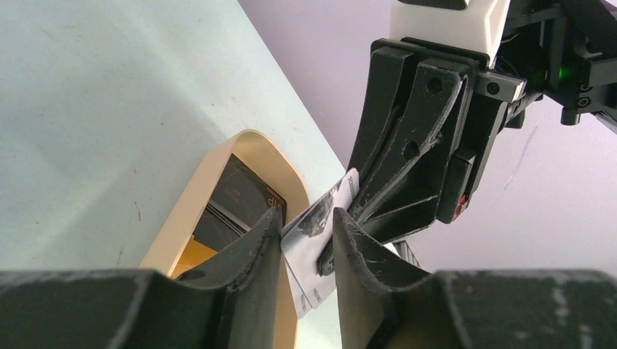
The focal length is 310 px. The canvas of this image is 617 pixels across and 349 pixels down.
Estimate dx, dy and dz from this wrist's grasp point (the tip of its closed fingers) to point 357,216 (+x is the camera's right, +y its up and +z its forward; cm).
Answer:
(2.7, -0.4, 1.6)

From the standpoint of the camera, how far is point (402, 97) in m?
0.164

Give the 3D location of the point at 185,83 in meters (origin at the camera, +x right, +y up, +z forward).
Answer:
(-0.109, 0.080, 0.271)

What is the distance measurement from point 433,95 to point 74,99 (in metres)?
0.198

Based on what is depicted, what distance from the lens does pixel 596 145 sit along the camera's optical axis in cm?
52.0

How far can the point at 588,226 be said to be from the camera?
607mm

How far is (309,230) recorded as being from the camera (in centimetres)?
15.3

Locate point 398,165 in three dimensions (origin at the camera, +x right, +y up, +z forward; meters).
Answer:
(0.045, 0.005, 0.159)

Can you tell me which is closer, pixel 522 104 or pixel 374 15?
pixel 522 104

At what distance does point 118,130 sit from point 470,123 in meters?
0.210

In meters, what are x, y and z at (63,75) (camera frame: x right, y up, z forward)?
(-0.144, 0.059, 0.180)

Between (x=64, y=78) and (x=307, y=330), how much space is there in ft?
0.866

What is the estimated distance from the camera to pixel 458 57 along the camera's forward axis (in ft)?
0.478

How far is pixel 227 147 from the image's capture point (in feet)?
0.736

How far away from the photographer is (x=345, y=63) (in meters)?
0.517

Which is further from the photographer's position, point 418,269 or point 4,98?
point 4,98

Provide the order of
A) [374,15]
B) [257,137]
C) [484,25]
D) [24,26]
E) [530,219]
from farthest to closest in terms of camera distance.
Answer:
[530,219] → [374,15] → [257,137] → [24,26] → [484,25]

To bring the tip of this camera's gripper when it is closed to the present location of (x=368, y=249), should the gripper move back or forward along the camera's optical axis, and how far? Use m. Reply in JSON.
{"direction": "back", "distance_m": 0.057}

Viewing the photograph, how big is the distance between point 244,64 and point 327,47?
0.182m

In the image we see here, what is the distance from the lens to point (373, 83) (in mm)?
167

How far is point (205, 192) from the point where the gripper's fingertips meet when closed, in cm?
7.4

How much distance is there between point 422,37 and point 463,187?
8.5cm

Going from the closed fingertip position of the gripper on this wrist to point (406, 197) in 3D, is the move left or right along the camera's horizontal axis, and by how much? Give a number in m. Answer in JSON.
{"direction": "right", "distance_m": 0.058}

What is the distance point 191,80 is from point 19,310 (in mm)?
280

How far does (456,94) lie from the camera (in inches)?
5.57

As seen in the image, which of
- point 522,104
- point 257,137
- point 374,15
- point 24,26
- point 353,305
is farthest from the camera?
point 374,15

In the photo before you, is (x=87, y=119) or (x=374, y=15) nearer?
(x=87, y=119)
